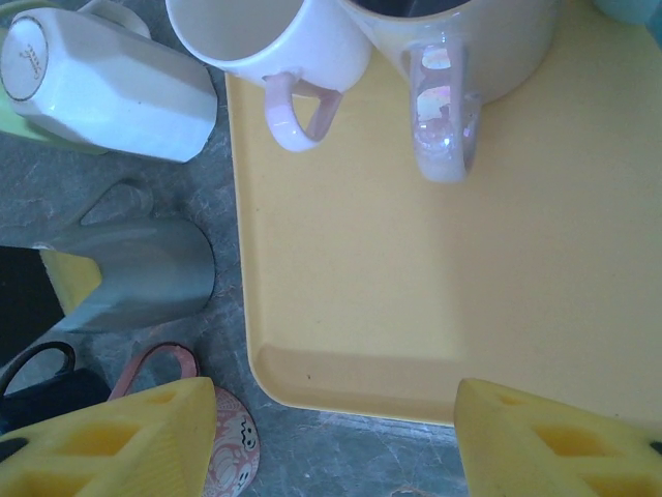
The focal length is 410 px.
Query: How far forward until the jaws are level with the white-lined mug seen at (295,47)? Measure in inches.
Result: Close to 4.7 inches.
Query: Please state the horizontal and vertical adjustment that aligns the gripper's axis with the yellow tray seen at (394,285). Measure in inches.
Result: Go 1.4 inches right and 2.4 inches down.
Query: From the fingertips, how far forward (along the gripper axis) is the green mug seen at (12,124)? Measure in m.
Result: 0.227 meters or so.
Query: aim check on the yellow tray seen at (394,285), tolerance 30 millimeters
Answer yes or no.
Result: No
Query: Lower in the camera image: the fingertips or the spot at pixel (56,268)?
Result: In the camera image, the fingertips appear lower than the spot at pixel (56,268).
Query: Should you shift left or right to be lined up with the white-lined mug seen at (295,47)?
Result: I'd say left.
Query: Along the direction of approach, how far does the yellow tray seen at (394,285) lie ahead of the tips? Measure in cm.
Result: Estimated 14.8 centimeters.
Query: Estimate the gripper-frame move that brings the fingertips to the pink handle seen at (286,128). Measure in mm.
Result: Move the gripper 23 millimeters left, 40 millimeters up and 118 millimeters forward.
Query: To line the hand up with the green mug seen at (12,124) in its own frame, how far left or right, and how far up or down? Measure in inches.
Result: To center the green mug seen at (12,124) on the tool axis, the gripper moves 9.1 inches left and 1.0 inches up.
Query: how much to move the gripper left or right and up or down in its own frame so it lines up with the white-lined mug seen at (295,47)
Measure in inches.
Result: Shift 0.7 inches left and 2.9 inches up.
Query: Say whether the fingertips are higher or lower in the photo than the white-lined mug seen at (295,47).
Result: In the photo, the fingertips appear lower than the white-lined mug seen at (295,47).
